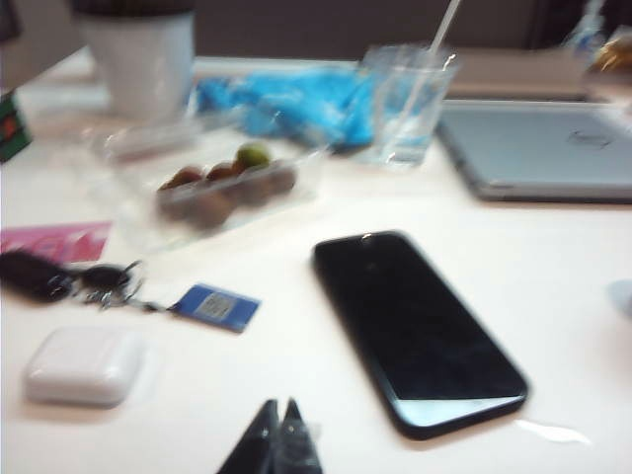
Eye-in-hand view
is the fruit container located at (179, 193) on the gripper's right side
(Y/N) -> N
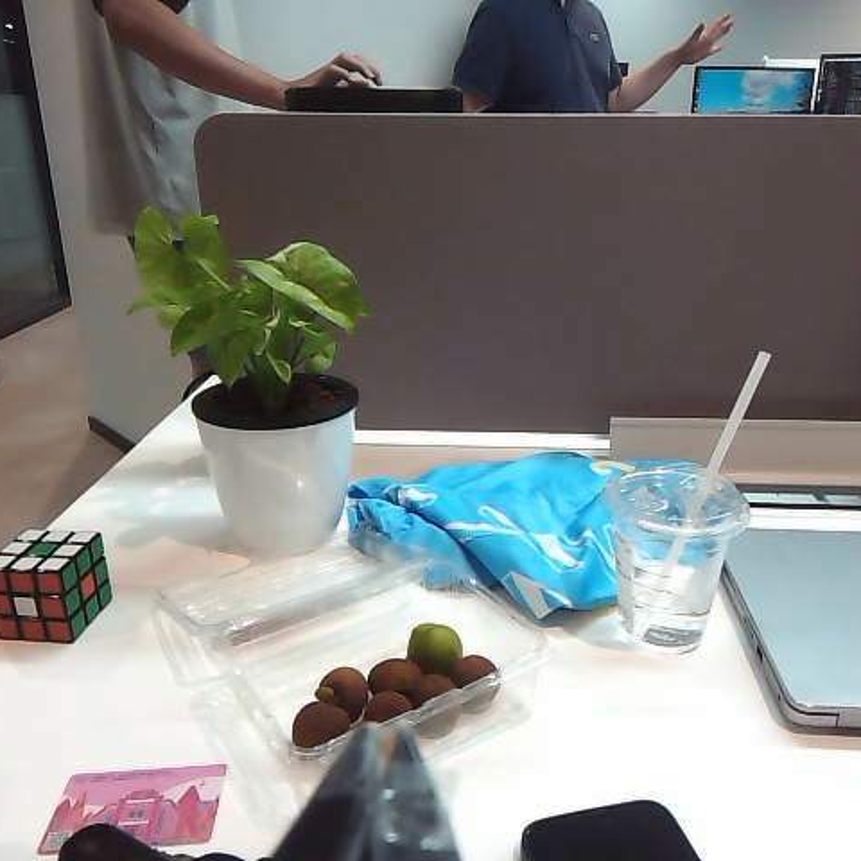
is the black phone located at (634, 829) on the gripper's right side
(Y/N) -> Y
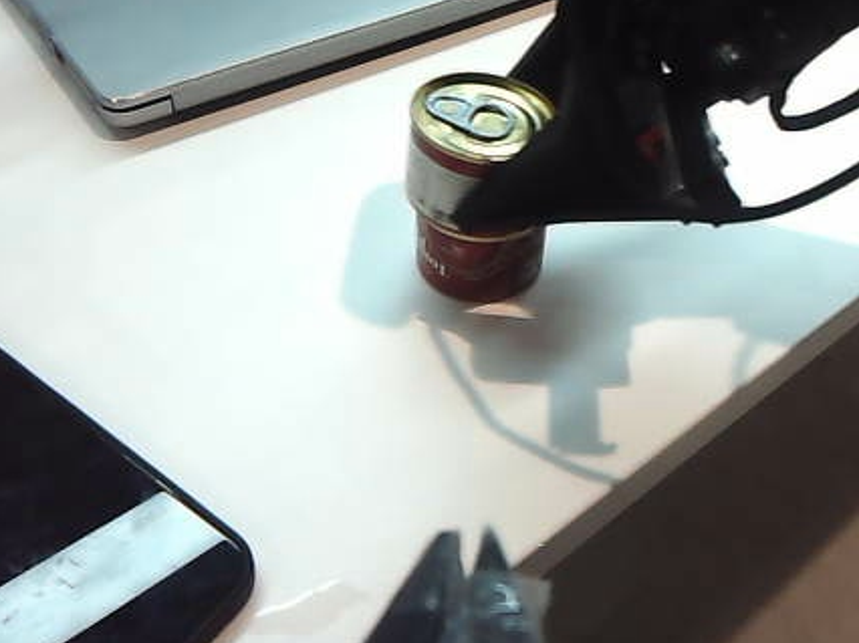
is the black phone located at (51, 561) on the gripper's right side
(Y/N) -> N
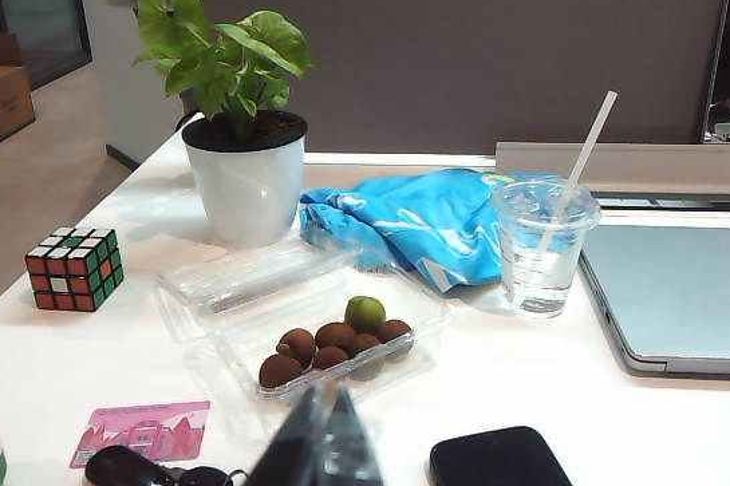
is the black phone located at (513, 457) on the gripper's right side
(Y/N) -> Y
